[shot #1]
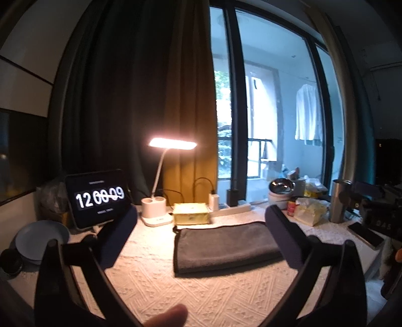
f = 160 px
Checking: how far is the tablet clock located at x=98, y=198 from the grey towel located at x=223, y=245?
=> 42.2 centimetres
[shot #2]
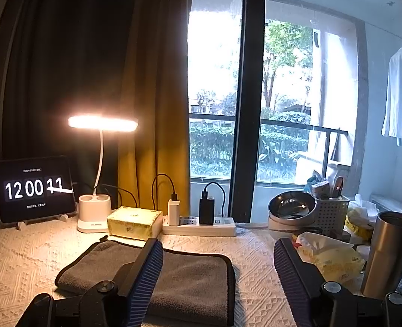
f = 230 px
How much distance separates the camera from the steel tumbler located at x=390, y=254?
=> 25.0 centimetres
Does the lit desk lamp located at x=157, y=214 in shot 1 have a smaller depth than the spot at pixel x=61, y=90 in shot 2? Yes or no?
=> yes
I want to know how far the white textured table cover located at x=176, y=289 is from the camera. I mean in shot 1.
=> 21.5 centimetres
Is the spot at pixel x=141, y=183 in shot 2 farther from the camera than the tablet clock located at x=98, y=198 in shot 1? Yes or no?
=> yes
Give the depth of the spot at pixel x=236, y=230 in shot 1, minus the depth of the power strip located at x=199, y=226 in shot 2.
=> -13.3 centimetres
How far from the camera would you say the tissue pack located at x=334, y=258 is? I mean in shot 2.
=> 34.0 centimetres
